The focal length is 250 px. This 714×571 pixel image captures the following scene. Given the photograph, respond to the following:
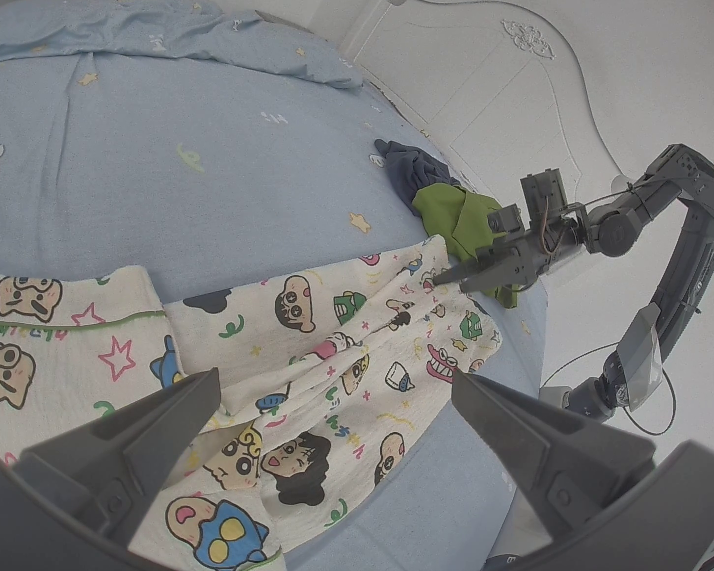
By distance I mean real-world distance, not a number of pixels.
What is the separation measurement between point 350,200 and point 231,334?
26.0 cm

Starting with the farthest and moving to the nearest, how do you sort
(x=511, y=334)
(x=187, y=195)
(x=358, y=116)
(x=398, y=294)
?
(x=358, y=116) → (x=511, y=334) → (x=398, y=294) → (x=187, y=195)

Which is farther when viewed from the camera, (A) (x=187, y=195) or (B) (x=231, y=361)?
(A) (x=187, y=195)

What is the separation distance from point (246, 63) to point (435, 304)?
0.614m

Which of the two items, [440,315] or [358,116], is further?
[358,116]

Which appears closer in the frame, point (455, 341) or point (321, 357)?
point (321, 357)

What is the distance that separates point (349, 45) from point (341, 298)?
1400mm

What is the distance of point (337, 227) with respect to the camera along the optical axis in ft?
1.024

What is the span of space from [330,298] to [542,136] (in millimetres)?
932

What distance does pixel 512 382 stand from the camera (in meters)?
0.381

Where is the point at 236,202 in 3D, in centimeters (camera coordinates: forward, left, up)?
(23.8, 12.5, 8.5)

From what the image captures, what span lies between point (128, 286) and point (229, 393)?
101mm

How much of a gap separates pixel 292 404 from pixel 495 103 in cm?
105.7

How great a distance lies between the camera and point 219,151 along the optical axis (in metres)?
0.255

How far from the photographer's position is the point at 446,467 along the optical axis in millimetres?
229

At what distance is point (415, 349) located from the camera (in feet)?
0.888

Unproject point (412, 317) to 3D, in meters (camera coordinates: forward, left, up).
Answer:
(0.280, -0.061, -0.036)

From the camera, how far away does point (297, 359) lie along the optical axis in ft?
0.641

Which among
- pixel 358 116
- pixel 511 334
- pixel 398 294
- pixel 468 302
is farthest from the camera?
pixel 358 116

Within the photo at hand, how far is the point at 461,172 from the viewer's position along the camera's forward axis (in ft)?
2.925

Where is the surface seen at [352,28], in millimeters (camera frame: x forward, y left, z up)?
(896, -3, 1283)

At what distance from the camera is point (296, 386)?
170 mm

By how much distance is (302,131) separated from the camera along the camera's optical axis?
38.5cm
